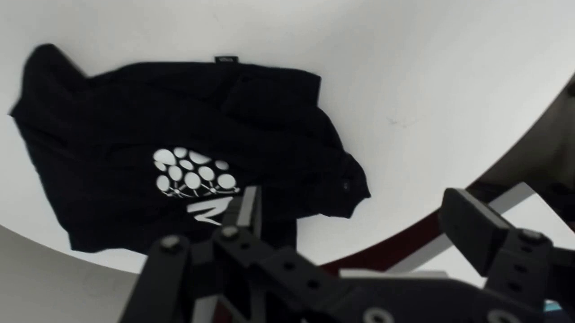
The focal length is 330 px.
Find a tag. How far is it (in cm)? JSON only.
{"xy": [226, 59], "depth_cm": 36.5}
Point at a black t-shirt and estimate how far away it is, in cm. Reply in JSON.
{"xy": [152, 136], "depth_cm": 38.1}
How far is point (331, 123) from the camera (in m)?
0.38
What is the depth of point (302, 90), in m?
0.36
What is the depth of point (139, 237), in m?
0.45
